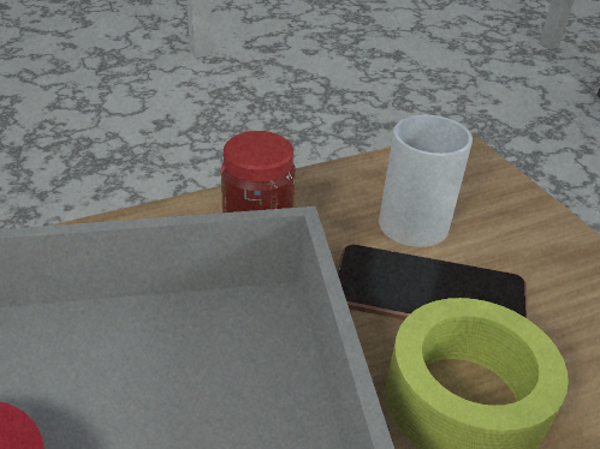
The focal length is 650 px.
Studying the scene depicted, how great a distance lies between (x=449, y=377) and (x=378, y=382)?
0.176ft

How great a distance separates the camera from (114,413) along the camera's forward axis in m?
0.438

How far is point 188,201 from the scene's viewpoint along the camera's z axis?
2.085 ft

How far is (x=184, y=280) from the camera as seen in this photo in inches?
20.69

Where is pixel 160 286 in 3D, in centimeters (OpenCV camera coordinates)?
(-11.5, 5.1, 52.5)

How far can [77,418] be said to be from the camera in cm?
43.3

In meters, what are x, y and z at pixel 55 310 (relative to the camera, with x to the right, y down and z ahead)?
(-0.198, 0.070, 0.509)

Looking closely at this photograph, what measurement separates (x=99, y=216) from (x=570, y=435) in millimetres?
437

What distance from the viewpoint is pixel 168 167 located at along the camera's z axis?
2.284 m

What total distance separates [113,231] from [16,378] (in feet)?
0.423

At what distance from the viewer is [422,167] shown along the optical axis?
1.791ft

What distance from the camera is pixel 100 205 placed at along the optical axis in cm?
209.4

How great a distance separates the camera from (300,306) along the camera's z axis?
20.77 inches

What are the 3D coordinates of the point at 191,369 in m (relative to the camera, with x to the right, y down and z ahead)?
(-0.081, 0.108, 0.472)

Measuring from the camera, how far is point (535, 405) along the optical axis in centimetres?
41.1

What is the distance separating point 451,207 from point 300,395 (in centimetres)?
22.8
